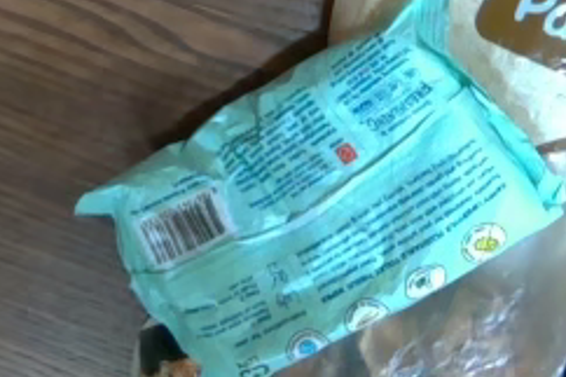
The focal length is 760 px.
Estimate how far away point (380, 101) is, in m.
0.208
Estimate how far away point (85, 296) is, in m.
0.274
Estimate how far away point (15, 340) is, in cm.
28.0
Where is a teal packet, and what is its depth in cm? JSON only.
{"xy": [356, 183], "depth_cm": 21.4}
